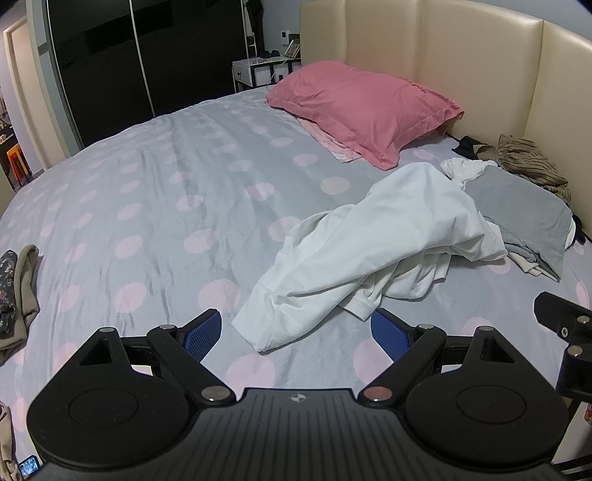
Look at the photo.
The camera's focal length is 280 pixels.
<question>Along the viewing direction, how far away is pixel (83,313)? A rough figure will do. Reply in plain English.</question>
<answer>Roughly 413mm from the viewpoint.</answer>
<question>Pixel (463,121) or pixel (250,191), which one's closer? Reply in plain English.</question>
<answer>Pixel (250,191), it seems.</answer>
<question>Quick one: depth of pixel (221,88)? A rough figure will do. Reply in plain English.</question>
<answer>I'd estimate 2098mm.</answer>
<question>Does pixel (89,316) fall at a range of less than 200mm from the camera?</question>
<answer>no</answer>
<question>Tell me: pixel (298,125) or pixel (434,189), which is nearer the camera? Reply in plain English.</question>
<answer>The closer one is pixel (434,189).</answer>
